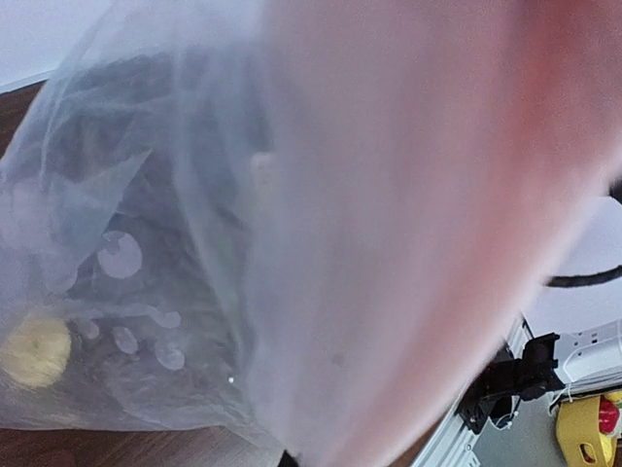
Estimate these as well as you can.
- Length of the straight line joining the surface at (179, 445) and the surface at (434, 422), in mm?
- ~338 mm
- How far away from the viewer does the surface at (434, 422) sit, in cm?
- ~39.8 cm
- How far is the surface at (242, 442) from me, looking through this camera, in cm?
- ~27.0 cm
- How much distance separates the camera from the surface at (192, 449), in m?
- ~0.252 m
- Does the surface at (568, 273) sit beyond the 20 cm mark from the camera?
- Yep
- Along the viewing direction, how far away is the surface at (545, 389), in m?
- ~0.368 m
